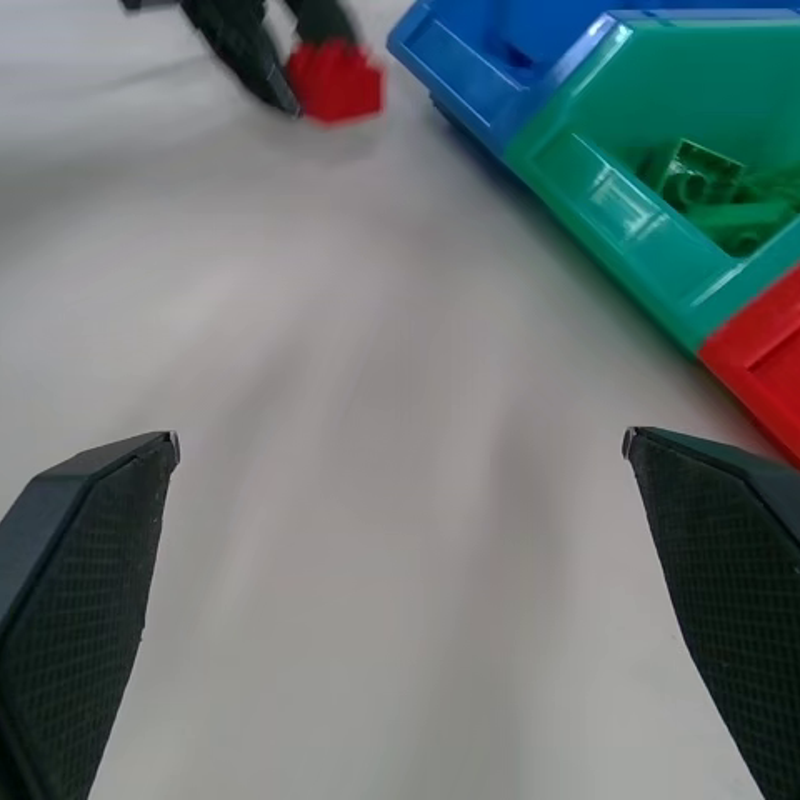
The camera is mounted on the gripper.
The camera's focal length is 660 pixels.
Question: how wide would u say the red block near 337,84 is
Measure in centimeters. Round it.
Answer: 4 cm.

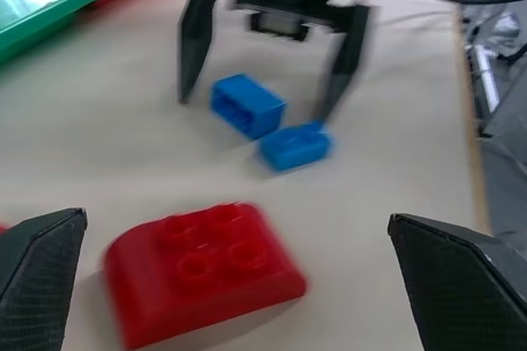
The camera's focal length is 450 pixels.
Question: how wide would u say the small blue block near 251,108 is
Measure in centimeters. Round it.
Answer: 2 cm.

